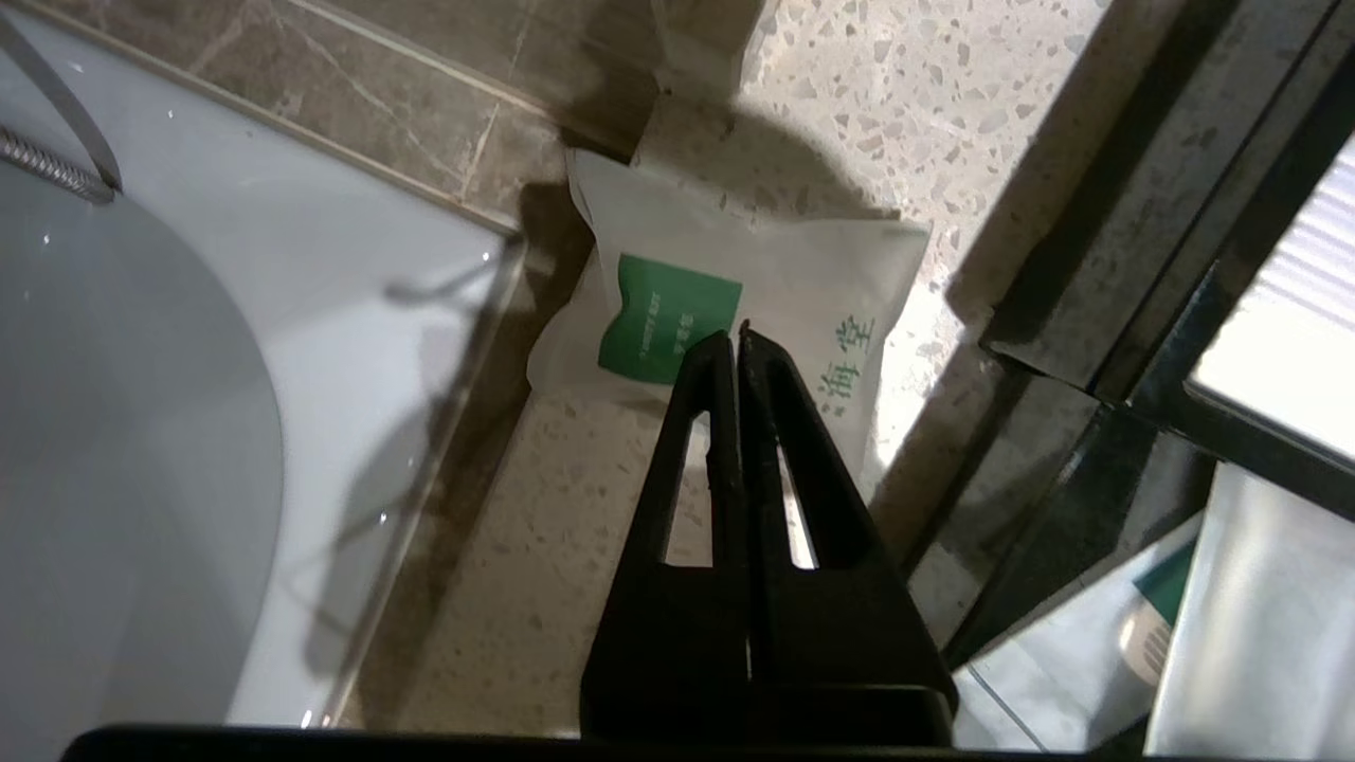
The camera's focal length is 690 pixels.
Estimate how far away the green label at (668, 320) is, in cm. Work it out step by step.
True size: about 2.6 cm
Edge pixels: (653, 382), (682, 268)
Size in the image = sqrt((682 - 653)^2 + (382 - 268)^2) = 118 px
Depth = focal length * true size / size in the image = 690 * 2.6 / 118 = 15.2 cm
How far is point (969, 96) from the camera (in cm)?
16.9
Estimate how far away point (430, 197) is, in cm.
42.8
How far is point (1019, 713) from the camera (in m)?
0.181
